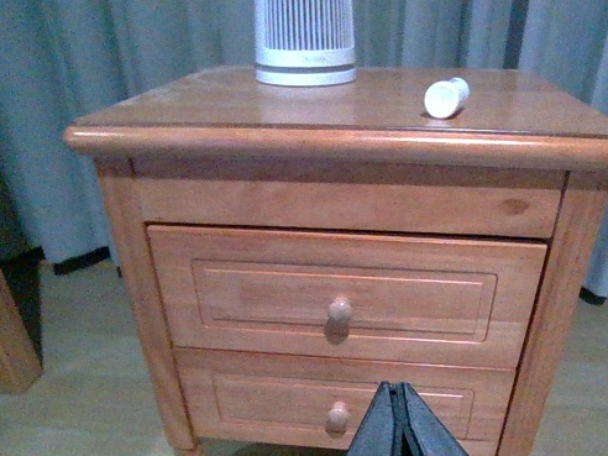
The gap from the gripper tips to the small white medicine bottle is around 384 millimeters.
